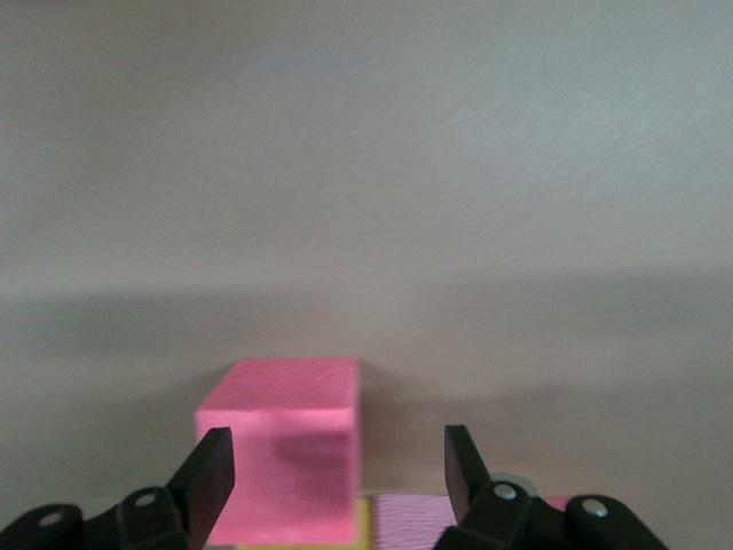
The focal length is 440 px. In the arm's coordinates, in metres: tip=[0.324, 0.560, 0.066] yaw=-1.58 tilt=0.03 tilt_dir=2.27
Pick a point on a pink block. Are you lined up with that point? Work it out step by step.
Pink block: at (289, 409)
Going straight down, the gripper lands at: (342, 421)
Error right in the image: about -0.022 m
Error up in the image: about 0.005 m
Image right, in the arm's axes = (cos(yaw), sin(yaw)) = (cos(-1.58), sin(-1.58)) = (-0.009, -1.000)
Image up, in the arm's axes = (-sin(yaw), cos(yaw)) = (1.000, -0.009)
Move = error right * image right + error up * image up = -0.022 * (-0.009, -1.000) + 0.005 * (1.000, -0.009) = (0.005, 0.022) m
Target = tip + move = (0.324, 0.560) + (0.005, 0.022) = (0.329, 0.582) m
Distance to move = sqrt(0.005^2 + 0.022^2) = 0.023 m
Lined up (within 0.02 m)? 0.023 >= 0.02, so no
